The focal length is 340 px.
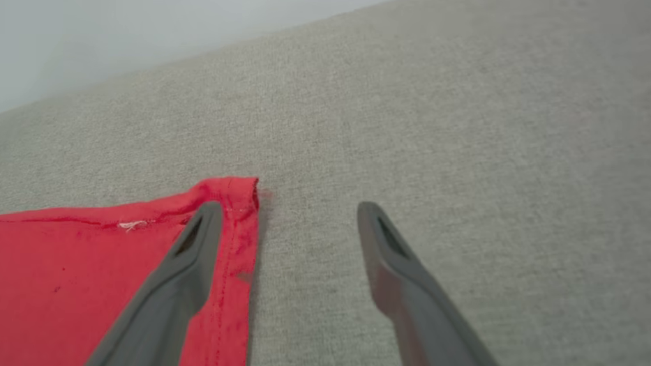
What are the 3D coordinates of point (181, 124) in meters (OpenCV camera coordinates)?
(-0.109, -0.045, 0.245)

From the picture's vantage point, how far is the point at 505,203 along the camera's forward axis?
0.557ft

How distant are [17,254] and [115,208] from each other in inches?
2.95

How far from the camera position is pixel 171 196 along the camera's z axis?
0.188 metres

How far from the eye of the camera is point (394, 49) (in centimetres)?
26.3

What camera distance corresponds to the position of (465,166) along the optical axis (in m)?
0.185

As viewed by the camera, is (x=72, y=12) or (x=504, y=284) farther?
(x=72, y=12)

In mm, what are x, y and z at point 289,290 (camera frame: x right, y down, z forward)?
(-17, 49, 155)

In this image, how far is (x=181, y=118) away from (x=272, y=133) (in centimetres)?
8.2

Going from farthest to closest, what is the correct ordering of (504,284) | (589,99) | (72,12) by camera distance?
1. (72,12)
2. (589,99)
3. (504,284)

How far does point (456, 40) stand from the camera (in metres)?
0.261

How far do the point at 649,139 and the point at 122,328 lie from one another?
0.241 m

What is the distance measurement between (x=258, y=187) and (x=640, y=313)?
176 millimetres

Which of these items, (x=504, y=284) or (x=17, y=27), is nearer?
(x=504, y=284)

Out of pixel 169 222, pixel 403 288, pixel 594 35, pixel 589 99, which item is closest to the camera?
pixel 403 288

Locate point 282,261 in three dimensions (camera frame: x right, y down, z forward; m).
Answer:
(-0.021, 0.038, 0.164)

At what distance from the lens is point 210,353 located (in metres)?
0.139

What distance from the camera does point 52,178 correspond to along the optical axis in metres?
0.233

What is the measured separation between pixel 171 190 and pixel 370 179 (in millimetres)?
121

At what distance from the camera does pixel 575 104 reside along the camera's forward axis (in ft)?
0.667

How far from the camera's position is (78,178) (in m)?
0.226

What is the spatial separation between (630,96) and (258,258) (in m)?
0.223

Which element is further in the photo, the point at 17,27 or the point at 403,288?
the point at 17,27
